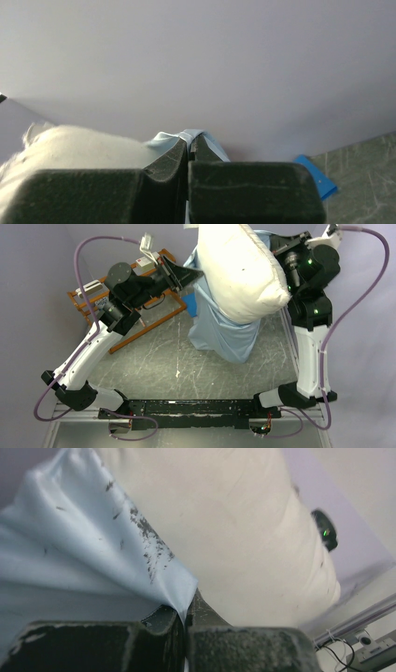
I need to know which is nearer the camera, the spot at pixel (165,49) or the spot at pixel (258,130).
The spot at pixel (165,49)

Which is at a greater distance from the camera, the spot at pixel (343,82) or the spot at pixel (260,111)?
The spot at pixel (260,111)

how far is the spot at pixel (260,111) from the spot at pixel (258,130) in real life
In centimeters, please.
8.7 centimetres

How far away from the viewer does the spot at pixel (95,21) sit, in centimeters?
48.9 centimetres

